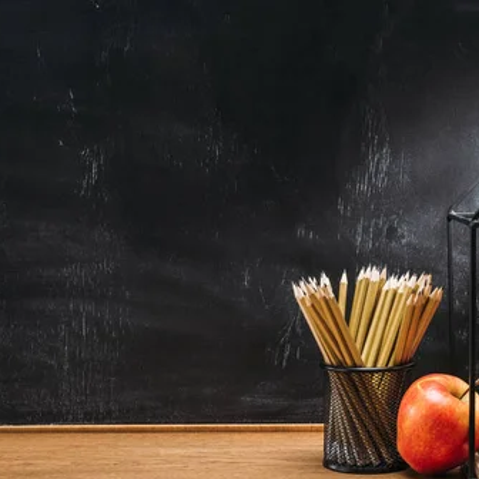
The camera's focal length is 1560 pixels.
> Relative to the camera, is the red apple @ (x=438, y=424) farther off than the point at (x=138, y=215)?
no
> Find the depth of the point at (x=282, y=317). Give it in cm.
164.9
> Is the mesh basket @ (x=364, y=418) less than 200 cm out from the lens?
yes
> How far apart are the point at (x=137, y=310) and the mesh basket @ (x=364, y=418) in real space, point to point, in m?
0.318
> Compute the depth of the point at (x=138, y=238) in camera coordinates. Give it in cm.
164.0
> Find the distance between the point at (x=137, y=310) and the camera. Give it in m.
1.646
